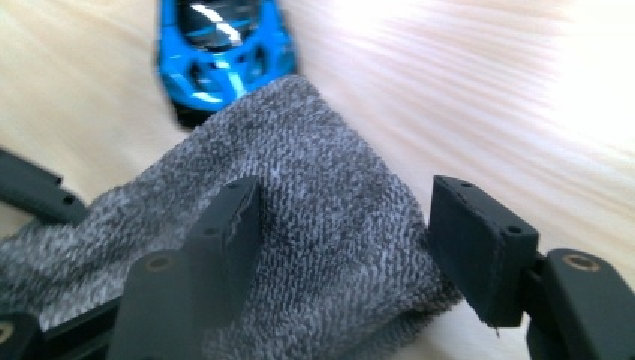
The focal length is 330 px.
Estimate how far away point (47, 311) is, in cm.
9.4
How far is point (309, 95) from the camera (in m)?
0.12
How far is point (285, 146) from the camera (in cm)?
10.4
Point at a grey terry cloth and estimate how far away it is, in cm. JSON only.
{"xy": [351, 288], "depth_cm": 8.4}
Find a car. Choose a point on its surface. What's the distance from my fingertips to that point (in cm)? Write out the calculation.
Where the fingertips would meet: pixel (342, 198), depth ~ 11.2 cm
Car: pixel (225, 50), depth ~ 15.4 cm
Ahead = object depth - fingertip depth = 15.4 - 11.2 = 4.2 cm
Right of the fingertips ~ -5.2 cm
Down from the fingertips ~ -6.8 cm
Straight-line distance = sqrt(ahead**2 + right**2 + down**2) = sqrt(4.2**2 + (-5.2)**2 + (-6.8)**2) = 9.5 cm
